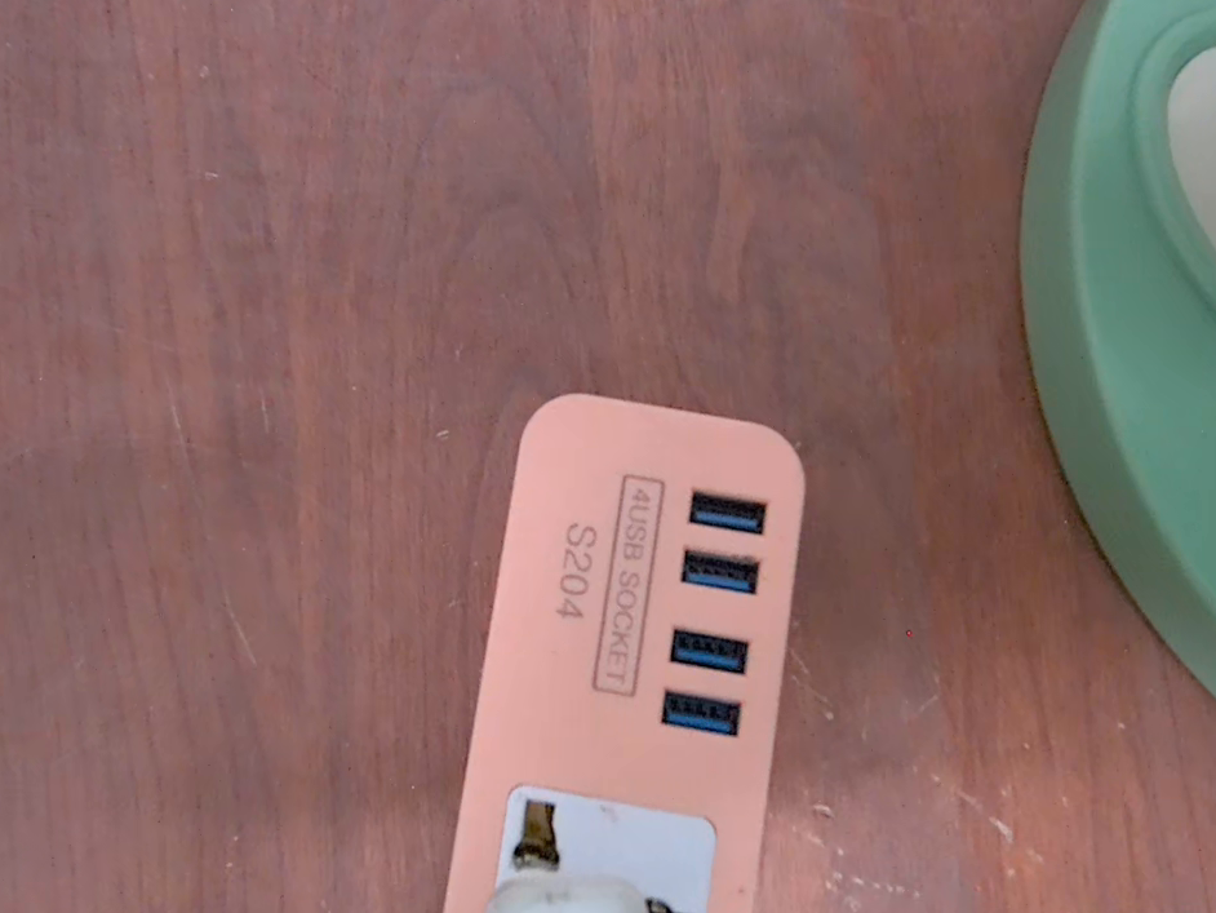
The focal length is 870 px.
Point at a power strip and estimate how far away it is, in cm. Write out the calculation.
Position in the image: (644, 588)
Edges: (478, 705), (771, 750)
Size in the image = √((771 − 478)² + (750 − 705)²) = 296 px
Physical size ≈ 6.0 cm
Distance from the camera = focal length × physical size ÷ size in the image = 870 × 6.0 ÷ 296 = 17.6 cm
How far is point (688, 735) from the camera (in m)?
0.17
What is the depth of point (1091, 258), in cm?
16.6
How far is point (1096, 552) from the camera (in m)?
0.18
